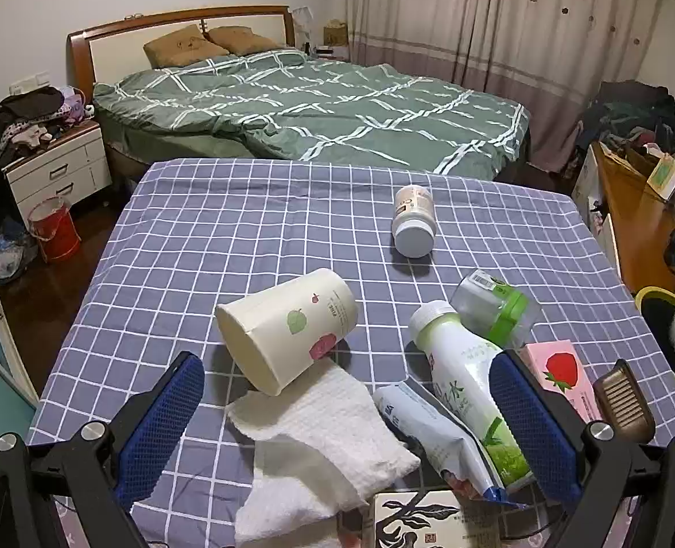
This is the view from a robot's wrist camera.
the surface at (309,137) depth ... 105.0 centimetres.
paper towel in view ... YES.
distance from camera to the surface at (589,254) ... 38.7 centimetres.
